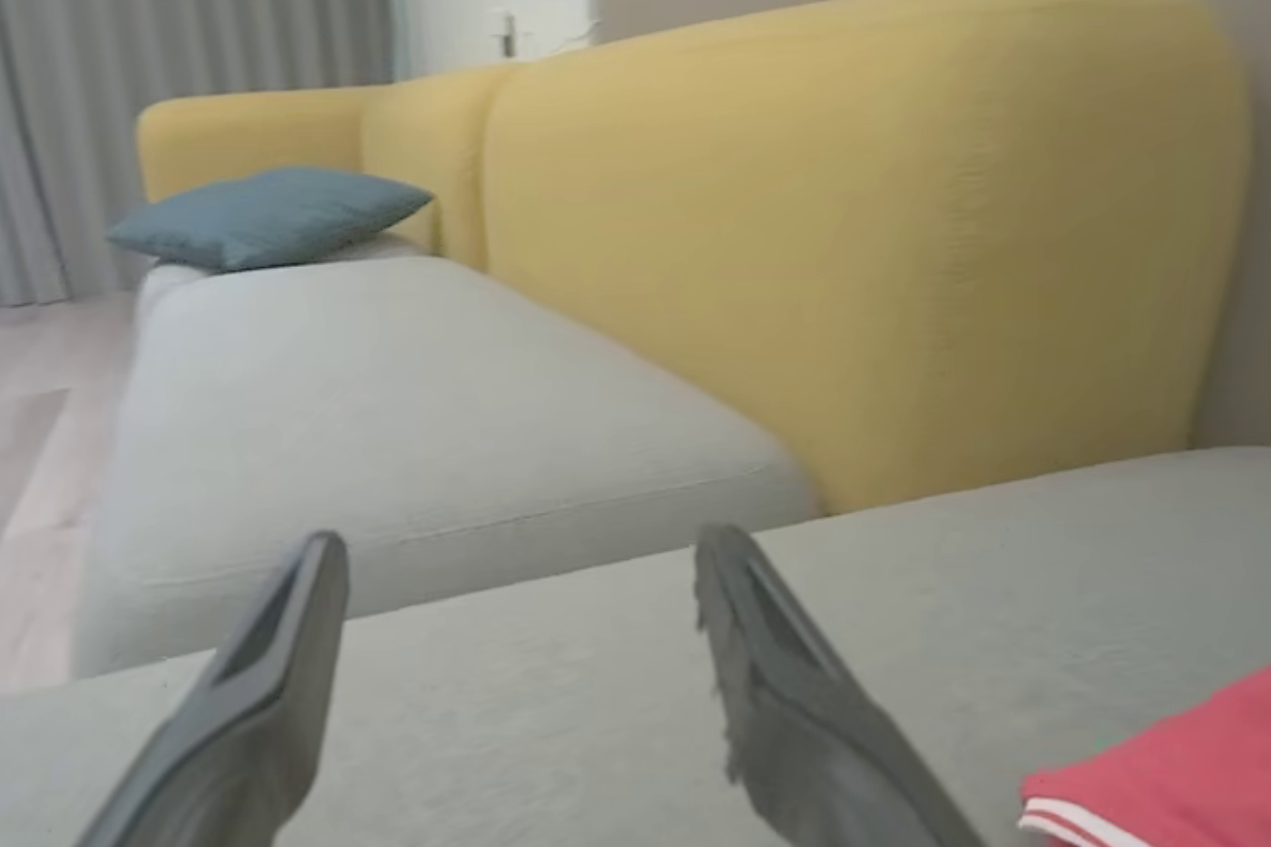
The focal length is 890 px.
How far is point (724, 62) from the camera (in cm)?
85.5
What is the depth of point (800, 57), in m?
0.737
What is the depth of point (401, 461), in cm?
66.2
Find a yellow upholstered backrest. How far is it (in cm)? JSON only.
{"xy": [873, 198], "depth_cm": 64.7}
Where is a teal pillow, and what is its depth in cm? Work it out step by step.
Pixel: (269, 220)
Edge pixels: (128, 248), (422, 189)
Apparent size = sqrt((422 - 128)^2 + (248 - 189)^2) = 300 px
Actual size ≈ 58.1 cm
Distance from the camera = focal length * actual size / apparent size = 890 * 58.1 / 300 = 172.4 cm
